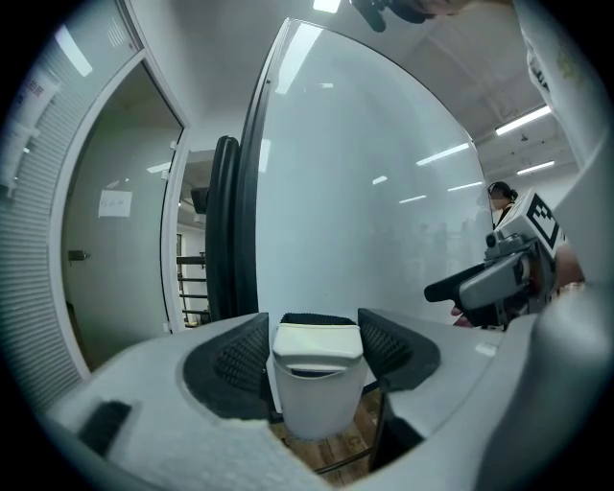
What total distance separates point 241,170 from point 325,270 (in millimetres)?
122

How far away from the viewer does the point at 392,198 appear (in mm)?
173

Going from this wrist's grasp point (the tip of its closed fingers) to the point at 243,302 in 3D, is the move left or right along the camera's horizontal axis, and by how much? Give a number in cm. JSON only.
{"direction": "left", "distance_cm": 6.3}

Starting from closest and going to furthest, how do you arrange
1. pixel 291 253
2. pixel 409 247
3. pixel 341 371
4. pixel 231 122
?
pixel 341 371, pixel 291 253, pixel 409 247, pixel 231 122

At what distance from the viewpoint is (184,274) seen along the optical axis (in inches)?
115.15

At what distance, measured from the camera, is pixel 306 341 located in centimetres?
6.9

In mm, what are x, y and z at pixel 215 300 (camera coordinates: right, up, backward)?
(-73, -44, -97)

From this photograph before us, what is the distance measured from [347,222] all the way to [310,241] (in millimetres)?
47

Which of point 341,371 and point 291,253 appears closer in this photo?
point 341,371

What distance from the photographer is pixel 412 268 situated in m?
0.181

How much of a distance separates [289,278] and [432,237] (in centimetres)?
24.1

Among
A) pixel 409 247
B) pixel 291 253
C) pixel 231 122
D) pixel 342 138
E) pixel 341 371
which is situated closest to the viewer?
pixel 341 371

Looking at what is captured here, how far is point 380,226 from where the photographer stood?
0.163m

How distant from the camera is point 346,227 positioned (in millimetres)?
148

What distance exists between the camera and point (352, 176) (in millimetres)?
153

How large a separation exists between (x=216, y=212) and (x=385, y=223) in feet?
0.585

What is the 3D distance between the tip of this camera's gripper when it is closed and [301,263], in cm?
4.4

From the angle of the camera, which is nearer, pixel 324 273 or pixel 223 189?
pixel 223 189

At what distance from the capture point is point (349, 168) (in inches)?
6.00

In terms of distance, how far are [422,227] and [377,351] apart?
0.209 meters

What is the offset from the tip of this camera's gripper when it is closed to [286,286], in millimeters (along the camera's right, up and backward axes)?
(-29, 15, -16)

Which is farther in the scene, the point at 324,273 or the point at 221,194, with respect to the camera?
the point at 324,273

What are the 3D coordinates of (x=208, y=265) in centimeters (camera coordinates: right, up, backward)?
(-7.7, -1.6, -9.7)

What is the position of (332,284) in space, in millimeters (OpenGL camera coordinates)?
(23, -40, -141)

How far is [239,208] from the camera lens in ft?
0.368

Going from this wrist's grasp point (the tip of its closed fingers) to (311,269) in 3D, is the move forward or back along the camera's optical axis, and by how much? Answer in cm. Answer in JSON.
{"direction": "forward", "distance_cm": 2.4}

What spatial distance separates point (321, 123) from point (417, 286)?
10.30 inches
